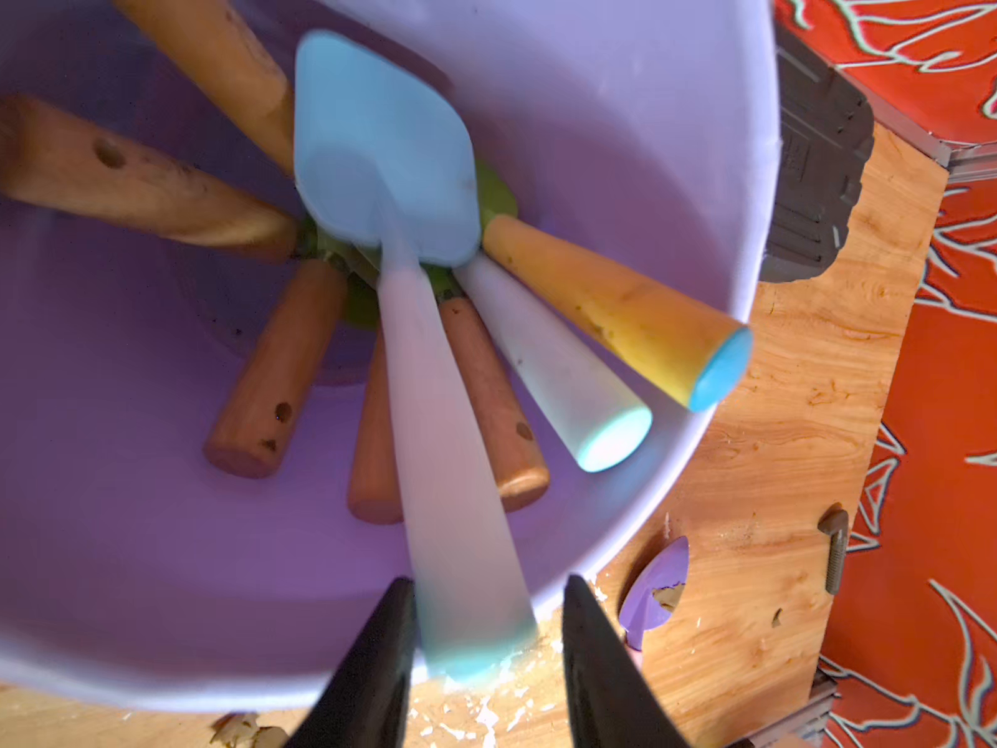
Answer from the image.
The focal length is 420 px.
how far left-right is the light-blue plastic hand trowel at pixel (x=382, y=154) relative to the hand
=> Left by 3.0 centimetres
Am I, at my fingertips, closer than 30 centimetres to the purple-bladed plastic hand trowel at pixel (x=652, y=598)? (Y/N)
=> N
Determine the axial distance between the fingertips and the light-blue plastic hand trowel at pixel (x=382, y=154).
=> 7.6 centimetres
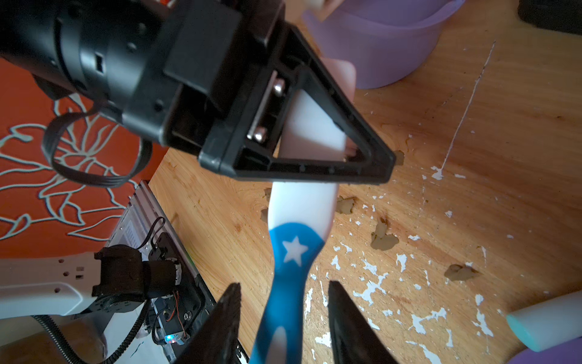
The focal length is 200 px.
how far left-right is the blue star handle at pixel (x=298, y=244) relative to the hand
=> Right by 0.6 centimetres
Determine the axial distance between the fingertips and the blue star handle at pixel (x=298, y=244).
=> 1.0 centimetres
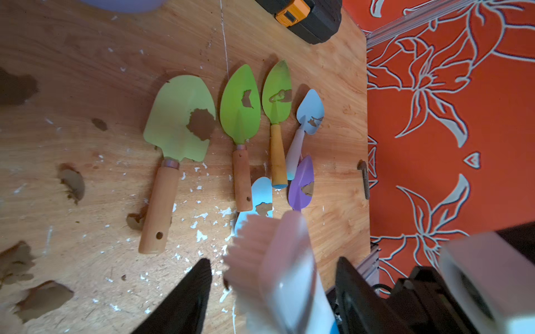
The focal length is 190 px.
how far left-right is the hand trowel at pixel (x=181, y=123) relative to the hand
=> Left by 10.8 centimetres
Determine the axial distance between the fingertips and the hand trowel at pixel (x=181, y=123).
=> 16.0 centimetres
